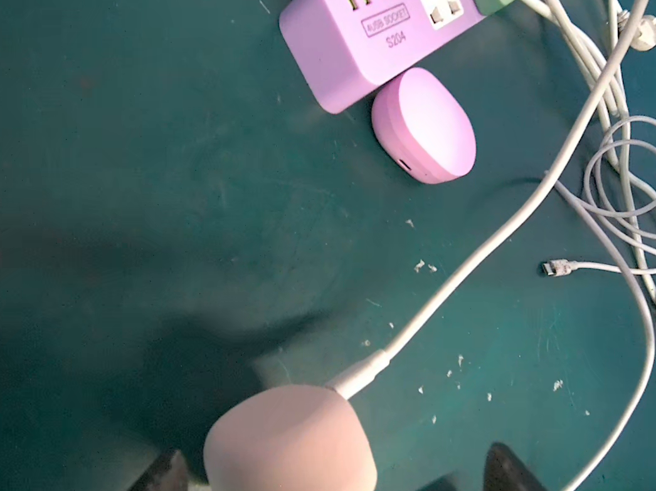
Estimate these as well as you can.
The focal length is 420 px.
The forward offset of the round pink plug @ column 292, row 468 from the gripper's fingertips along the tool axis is 0.8 cm.
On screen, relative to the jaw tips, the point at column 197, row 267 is higher.
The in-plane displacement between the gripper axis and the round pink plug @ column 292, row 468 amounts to 1.1 cm to the left and 1.7 cm down.
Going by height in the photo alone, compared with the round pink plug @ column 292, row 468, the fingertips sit higher.
